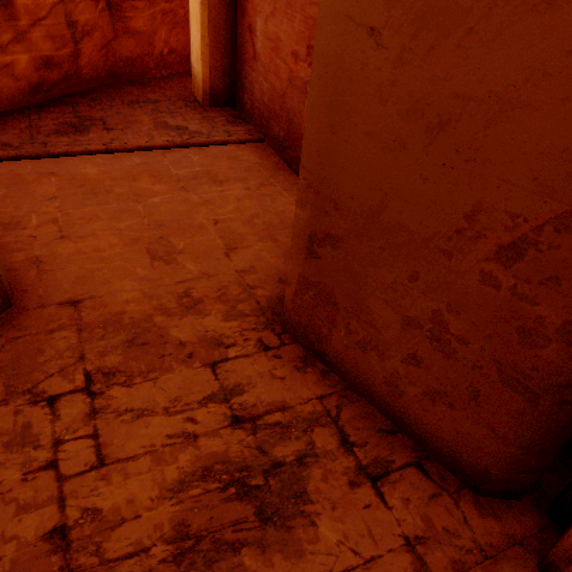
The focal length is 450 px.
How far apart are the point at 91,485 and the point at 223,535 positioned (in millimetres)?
889

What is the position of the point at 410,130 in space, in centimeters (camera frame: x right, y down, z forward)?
(65, -81, 243)

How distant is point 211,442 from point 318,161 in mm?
2026

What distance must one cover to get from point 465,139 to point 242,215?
3735 mm

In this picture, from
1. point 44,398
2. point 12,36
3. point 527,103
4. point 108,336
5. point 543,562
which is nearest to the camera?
point 527,103

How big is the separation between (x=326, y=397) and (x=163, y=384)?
4.14ft

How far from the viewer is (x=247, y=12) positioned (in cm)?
780

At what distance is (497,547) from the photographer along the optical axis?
2.67m

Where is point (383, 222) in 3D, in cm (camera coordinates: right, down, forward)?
(59, -38, 277)

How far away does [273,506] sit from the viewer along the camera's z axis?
2734mm

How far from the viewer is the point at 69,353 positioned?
3.57 metres

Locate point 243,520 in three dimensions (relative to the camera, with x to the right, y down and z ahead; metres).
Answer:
(-0.26, 1.41, 2.65)

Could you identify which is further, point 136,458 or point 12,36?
point 12,36

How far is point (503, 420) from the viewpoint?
2.58 metres

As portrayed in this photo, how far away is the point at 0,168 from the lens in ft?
20.0

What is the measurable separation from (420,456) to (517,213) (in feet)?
5.97

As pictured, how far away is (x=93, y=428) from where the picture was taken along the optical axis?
3.05 metres

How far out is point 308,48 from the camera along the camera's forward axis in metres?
5.84

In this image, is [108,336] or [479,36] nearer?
[479,36]

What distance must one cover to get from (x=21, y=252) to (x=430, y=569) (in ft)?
14.9

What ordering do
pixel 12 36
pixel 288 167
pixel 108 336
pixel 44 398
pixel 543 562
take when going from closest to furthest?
1. pixel 543 562
2. pixel 44 398
3. pixel 108 336
4. pixel 288 167
5. pixel 12 36

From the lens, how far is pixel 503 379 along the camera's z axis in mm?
2487

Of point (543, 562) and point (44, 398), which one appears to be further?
point (44, 398)
